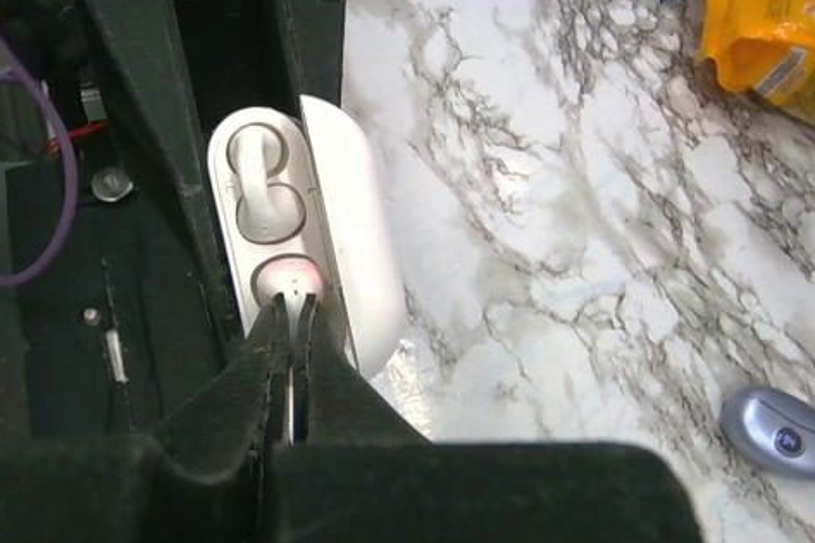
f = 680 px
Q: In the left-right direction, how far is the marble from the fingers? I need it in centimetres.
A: 22.3 centimeters to the right.
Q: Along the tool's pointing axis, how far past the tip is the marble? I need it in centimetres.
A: Approx. 21.9 centimeters.
